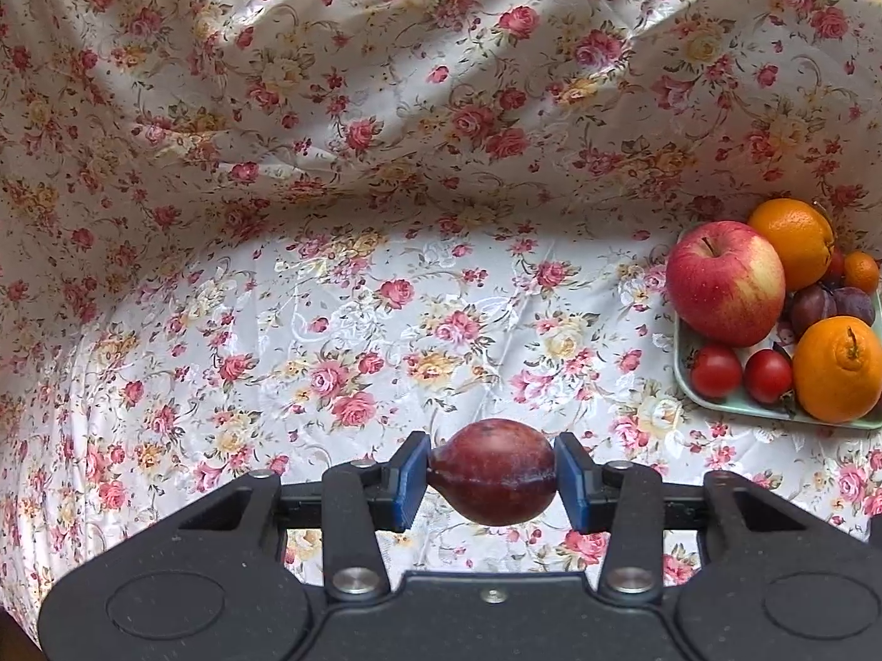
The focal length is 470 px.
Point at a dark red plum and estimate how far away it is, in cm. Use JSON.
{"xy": [491, 470], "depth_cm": 12.8}
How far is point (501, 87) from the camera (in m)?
0.266
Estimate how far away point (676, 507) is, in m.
0.093
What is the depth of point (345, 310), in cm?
32.0
